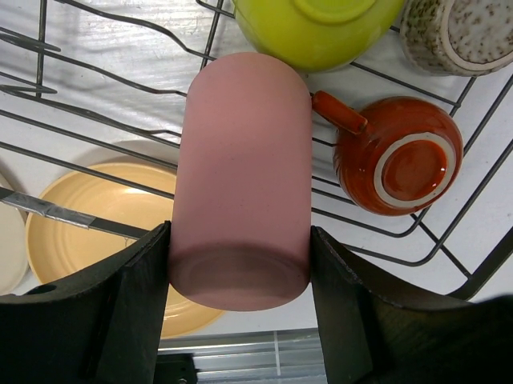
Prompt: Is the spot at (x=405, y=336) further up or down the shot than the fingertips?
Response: Down

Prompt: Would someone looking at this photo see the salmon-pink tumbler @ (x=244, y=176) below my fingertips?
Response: No

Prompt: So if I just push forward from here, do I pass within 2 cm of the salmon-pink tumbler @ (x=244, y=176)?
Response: No

